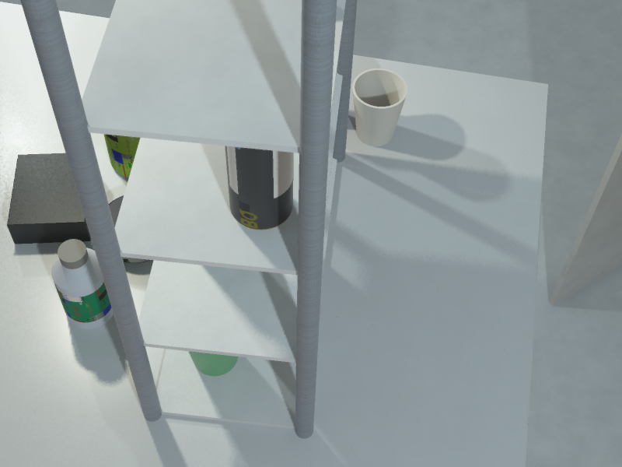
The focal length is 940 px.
- the spot at pixel (x=208, y=451) camera depth: 99.7cm
- the bottle at (x=81, y=286) observed depth: 101.1cm
- camera-to-box at (x=45, y=201) distance: 113.2cm
- the spot at pixel (x=169, y=440) camera depth: 100.3cm
- point-to-point distance the box at (x=45, y=201)–the spot at pixel (x=93, y=282): 17.0cm
- the cup at (x=378, y=93) camera range: 123.7cm
- 3D distance between the cup at (x=378, y=93) and the bottle at (x=81, y=286): 47.0cm
- the spot at pixel (x=197, y=364) range from camera: 102.5cm
